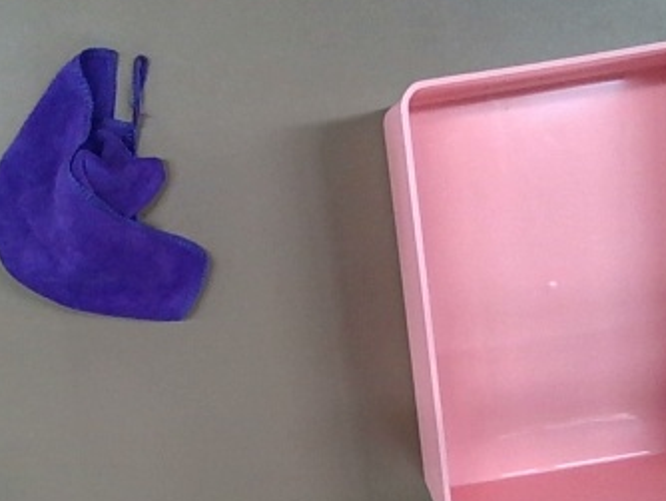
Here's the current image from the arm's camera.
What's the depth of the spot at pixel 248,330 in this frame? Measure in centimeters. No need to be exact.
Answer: Close to 59 cm.
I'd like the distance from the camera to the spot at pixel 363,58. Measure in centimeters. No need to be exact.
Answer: 58 cm.
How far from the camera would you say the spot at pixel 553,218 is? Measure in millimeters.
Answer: Roughly 609 mm from the viewpoint.
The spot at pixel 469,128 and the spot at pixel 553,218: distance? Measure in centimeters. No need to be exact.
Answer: 9 cm or so.
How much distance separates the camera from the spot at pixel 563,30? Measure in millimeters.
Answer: Its depth is about 595 mm.
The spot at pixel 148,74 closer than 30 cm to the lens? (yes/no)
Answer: no
